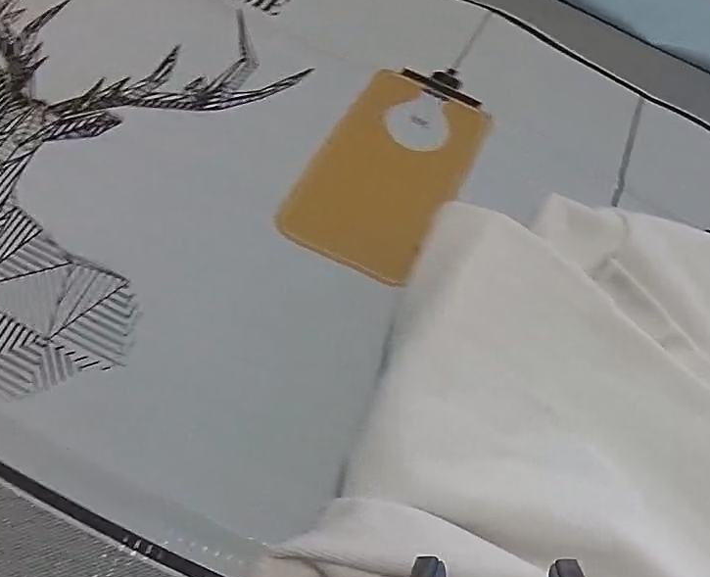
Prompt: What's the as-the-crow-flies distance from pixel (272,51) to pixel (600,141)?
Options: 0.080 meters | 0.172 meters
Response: 0.172 meters

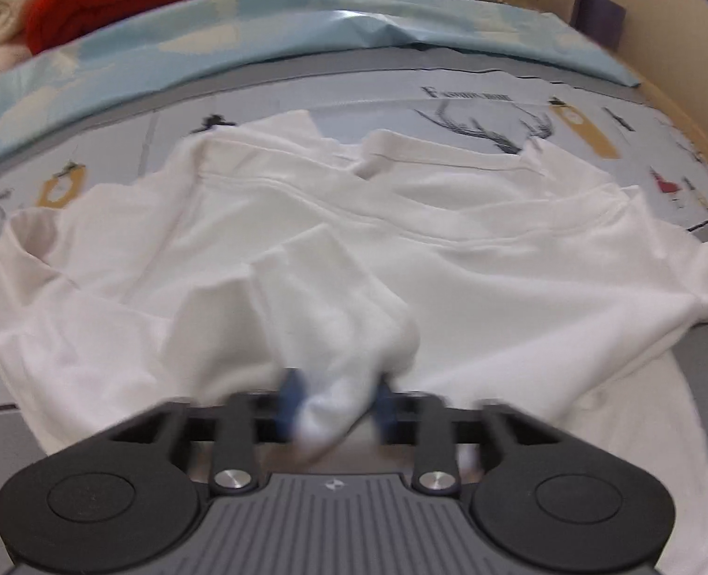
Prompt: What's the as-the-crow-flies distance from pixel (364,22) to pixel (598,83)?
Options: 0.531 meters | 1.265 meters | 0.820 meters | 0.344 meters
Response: 0.531 meters

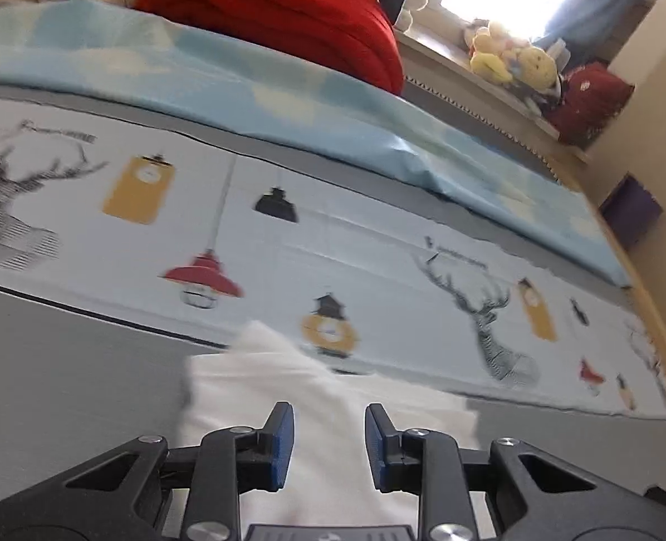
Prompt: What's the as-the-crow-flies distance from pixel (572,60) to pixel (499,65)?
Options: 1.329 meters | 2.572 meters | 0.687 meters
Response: 0.687 meters

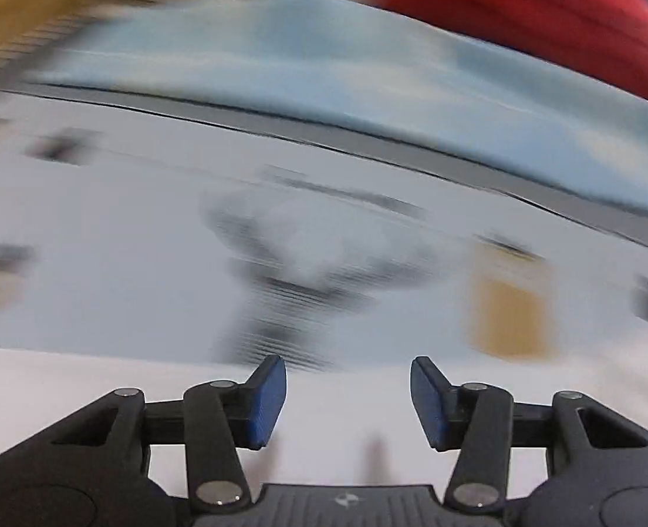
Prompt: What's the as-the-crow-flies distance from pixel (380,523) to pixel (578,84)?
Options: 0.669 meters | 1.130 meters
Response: 0.669 meters

